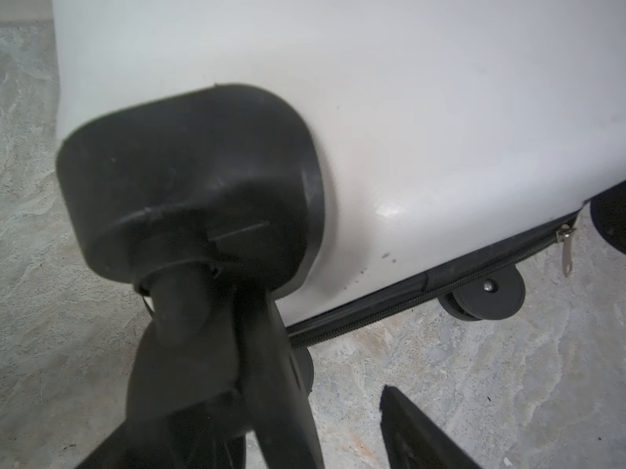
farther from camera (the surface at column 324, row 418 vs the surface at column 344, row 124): The surface at column 324, row 418.
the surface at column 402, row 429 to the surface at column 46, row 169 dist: 15.7 inches.
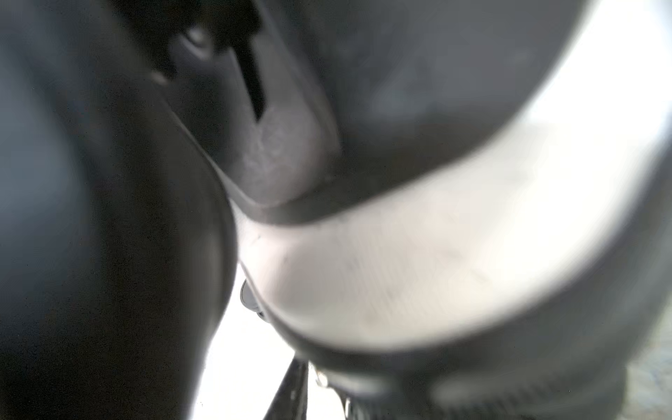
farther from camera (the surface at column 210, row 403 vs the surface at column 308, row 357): The surface at column 210, row 403.
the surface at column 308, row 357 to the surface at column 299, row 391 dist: 0.4 inches.
